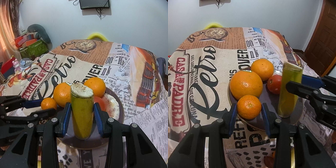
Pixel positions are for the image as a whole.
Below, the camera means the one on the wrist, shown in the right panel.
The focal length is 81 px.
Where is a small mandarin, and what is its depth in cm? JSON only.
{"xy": [249, 108], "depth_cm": 10.5}
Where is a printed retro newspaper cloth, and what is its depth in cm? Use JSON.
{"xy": [203, 73], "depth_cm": 20.2}
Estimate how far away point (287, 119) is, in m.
0.150
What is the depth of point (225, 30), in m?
0.369
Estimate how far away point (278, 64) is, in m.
0.281
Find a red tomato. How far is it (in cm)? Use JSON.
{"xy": [275, 84], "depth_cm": 18.1}
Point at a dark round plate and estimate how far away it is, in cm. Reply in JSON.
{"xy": [298, 115], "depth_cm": 15.2}
